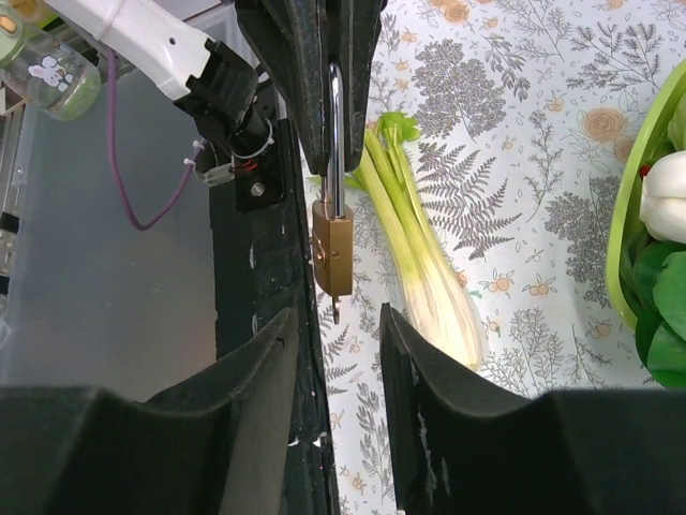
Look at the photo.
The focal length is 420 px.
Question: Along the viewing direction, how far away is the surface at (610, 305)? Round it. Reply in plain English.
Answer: The distance between the camera and the surface at (610, 305) comes out to 0.38 m.

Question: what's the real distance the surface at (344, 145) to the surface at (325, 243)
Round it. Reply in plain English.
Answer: The direct distance between the surface at (344, 145) and the surface at (325, 243) works out to 0.03 m.

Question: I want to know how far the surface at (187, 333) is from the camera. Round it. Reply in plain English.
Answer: The camera sees the surface at (187, 333) at a depth of 0.52 m.

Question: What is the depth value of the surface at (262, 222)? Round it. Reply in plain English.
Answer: The camera sees the surface at (262, 222) at a depth of 0.53 m.

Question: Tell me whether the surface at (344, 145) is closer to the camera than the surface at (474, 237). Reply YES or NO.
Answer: YES

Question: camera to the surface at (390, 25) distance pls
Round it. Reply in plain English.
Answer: Relative to the camera, the surface at (390, 25) sits at a depth of 0.56 m.

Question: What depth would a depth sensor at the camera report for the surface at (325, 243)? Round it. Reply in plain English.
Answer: The z-distance from the camera to the surface at (325, 243) is 0.14 m.

